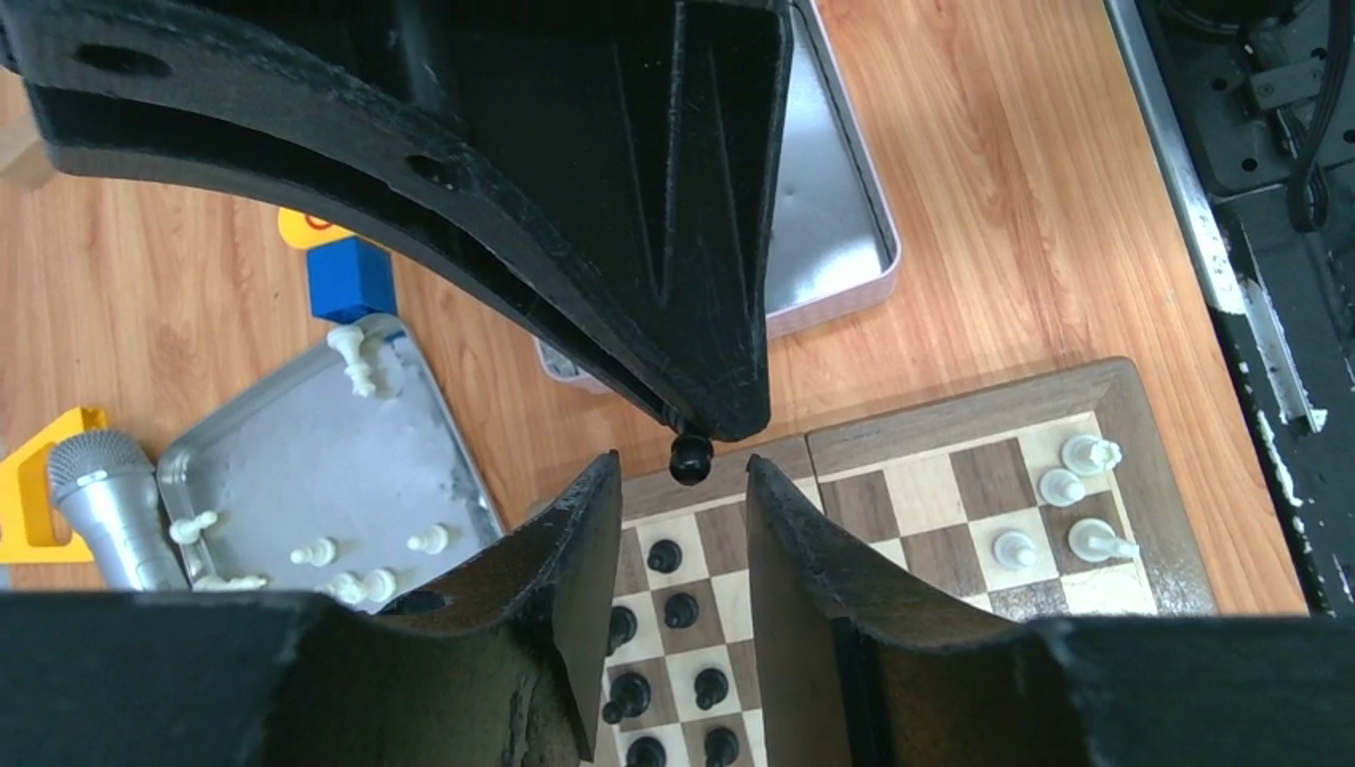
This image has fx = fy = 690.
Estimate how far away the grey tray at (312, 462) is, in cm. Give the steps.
Physical size ≈ 13.1 cm
Edge pixels: (260, 382), (363, 572)
Size in pixels = sqrt((363 - 260)^2 + (572 - 382)^2) = 216 px
Depth = focal length * physical size / size in pixels = 690 * 13.1 / 216 = 41.8 cm
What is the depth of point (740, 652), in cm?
31.4
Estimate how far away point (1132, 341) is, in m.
0.316
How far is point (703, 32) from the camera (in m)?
0.115
